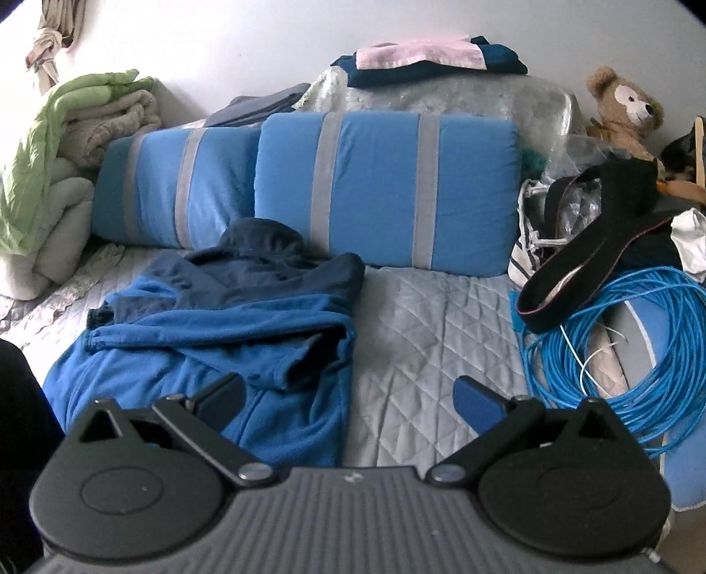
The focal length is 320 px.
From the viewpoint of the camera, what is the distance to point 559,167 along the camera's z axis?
514 millimetres

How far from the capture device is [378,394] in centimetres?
40.6

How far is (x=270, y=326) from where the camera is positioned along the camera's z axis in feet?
1.421

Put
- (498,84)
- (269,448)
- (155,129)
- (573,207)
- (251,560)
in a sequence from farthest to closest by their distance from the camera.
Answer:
(155,129), (498,84), (573,207), (269,448), (251,560)

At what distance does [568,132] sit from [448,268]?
458 mm

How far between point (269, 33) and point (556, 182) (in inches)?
37.51

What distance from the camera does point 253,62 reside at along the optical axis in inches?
33.48

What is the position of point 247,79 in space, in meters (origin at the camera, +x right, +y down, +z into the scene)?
(-0.349, -0.729, 0.887)

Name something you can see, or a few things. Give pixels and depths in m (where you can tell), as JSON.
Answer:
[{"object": "blue fleece jacket", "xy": [212, 345], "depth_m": 0.445}, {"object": "teddy bear", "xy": [627, 106]}, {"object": "black strap", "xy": [587, 265], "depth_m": 0.430}, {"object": "green blanket", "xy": [53, 146]}, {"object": "grey quilted bed", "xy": [433, 336], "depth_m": 0.504}]

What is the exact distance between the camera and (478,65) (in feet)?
1.821

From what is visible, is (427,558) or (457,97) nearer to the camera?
(427,558)

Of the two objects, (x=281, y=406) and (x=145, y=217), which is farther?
(x=145, y=217)

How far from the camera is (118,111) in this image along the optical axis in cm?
79.6

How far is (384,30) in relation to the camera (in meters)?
0.715

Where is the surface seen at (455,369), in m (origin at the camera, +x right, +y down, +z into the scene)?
(0.150, 0.106, 0.444)

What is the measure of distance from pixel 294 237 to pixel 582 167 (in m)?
0.625

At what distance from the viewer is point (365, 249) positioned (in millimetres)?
692

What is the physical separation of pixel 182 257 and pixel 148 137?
44.0 centimetres
